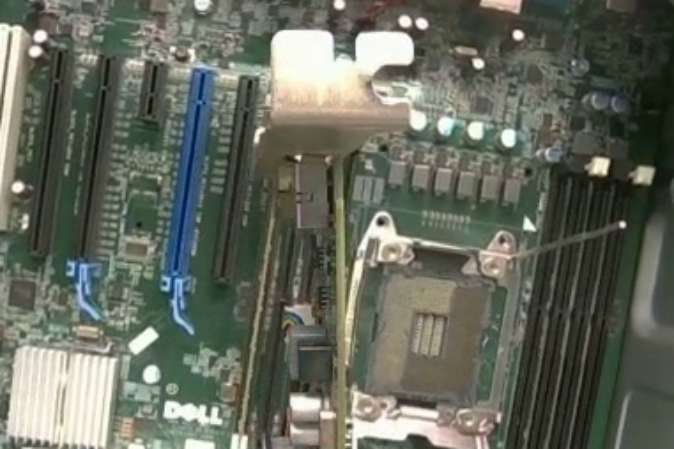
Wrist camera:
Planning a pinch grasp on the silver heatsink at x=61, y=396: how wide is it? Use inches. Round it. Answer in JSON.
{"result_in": 2}
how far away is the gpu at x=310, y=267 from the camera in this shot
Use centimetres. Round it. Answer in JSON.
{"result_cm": 31}
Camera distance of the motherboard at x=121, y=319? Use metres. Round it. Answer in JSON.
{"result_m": 0.31}
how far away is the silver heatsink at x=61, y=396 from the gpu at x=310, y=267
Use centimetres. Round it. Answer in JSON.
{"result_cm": 12}
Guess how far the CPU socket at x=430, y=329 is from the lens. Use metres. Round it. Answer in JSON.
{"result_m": 0.31}
